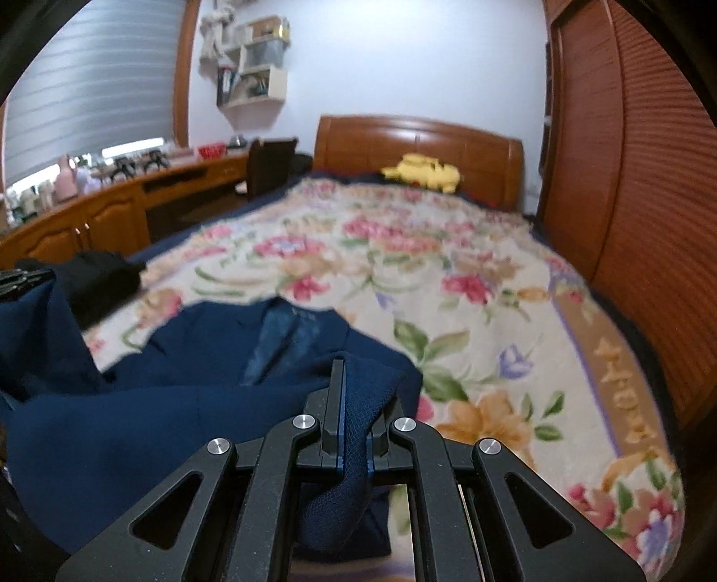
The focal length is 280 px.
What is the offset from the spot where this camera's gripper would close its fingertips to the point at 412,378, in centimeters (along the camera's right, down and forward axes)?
(8.5, 7.8, 23.6)

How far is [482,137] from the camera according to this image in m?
1.482

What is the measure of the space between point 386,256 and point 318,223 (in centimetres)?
37.0

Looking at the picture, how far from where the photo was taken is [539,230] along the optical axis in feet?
3.847

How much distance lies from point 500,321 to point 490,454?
0.535 metres

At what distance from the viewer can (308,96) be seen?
172.2 centimetres

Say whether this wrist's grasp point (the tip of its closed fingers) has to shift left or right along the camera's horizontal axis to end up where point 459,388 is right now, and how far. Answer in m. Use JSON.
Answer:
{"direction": "right", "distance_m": 0.159}

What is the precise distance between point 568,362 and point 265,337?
555mm

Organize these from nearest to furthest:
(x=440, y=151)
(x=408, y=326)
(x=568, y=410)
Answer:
1. (x=568, y=410)
2. (x=408, y=326)
3. (x=440, y=151)

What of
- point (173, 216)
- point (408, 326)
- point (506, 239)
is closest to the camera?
point (408, 326)

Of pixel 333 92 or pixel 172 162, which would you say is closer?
pixel 172 162

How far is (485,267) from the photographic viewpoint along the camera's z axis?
0.744m

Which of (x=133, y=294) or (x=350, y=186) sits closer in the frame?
(x=133, y=294)

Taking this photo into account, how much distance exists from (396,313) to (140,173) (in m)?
1.579

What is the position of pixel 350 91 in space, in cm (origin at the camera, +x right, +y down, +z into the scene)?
(-0.5, -152.2, 163.3)

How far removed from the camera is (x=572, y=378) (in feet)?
1.164

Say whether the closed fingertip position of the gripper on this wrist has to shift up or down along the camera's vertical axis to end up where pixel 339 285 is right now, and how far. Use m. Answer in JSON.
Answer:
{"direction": "up", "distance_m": 0.061}

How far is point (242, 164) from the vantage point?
1.755 m

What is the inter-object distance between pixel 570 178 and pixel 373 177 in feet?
3.763

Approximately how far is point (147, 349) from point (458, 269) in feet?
2.470

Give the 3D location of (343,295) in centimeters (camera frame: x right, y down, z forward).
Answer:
(-1.6, -0.3, 59.6)

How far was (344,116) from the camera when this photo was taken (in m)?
1.717

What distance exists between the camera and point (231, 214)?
1.123 m

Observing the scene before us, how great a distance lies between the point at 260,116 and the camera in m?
1.901

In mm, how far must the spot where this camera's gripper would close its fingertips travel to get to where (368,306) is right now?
434

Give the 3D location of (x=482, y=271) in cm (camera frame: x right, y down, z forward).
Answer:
(37.1, -6.9, 71.2)

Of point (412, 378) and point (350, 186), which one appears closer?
point (412, 378)
